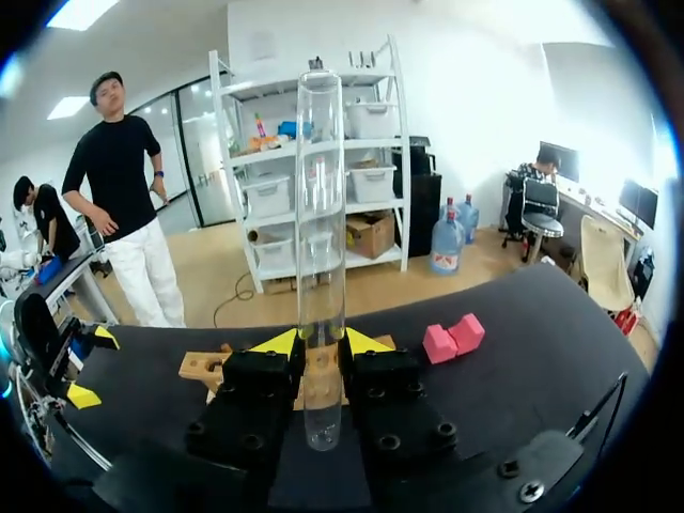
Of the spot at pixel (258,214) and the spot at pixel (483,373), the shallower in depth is the spot at pixel (483,373).
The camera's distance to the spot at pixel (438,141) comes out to 1.72 m.
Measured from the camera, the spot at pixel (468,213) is 1.77 m away.
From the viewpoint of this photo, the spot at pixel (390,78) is 1.14 m away.
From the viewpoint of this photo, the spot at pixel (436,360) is 0.26 m away.
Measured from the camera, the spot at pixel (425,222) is 1.72 m away.
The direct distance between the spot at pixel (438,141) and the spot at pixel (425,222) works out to 0.79 m.
